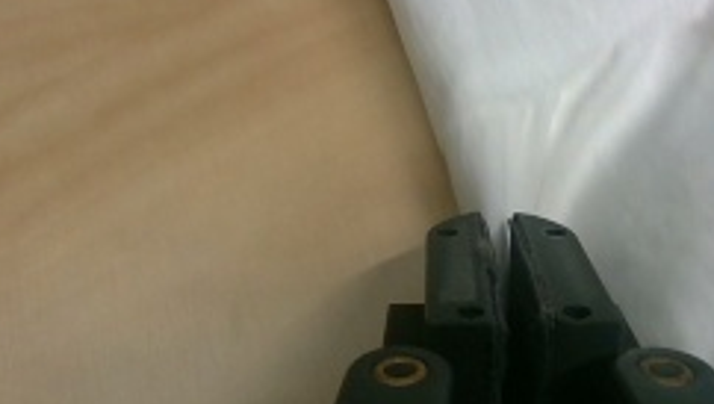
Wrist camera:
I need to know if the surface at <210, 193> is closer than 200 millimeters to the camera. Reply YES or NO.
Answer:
YES.
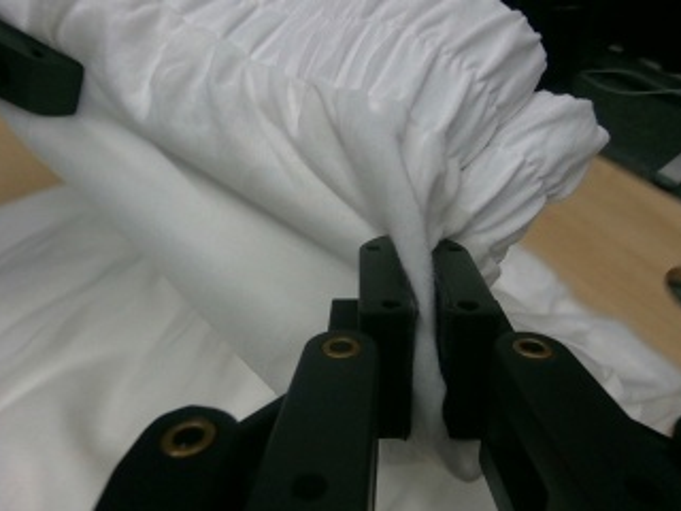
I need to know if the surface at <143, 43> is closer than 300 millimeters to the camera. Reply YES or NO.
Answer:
YES.
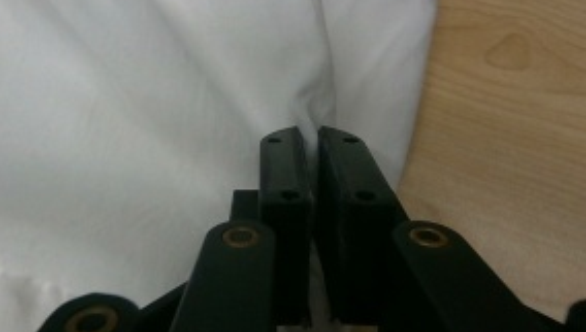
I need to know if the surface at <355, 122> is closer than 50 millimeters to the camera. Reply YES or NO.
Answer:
NO.
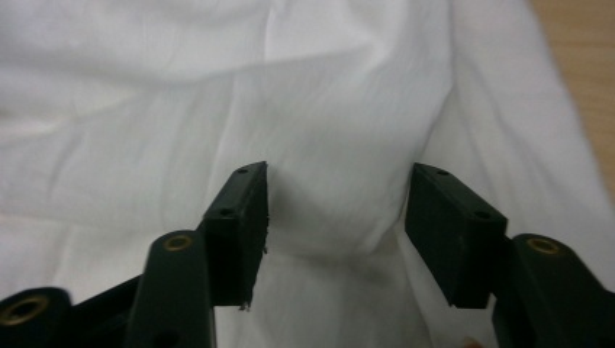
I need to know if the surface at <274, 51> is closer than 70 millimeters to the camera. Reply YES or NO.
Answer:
NO.
